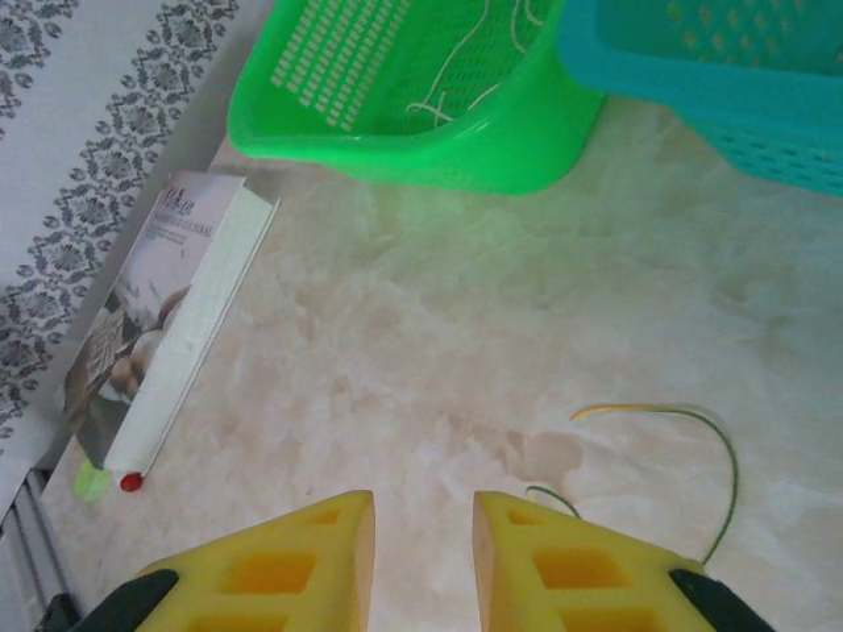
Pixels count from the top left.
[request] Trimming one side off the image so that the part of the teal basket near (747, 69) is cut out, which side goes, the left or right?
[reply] right
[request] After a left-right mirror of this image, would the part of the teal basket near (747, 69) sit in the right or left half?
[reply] left
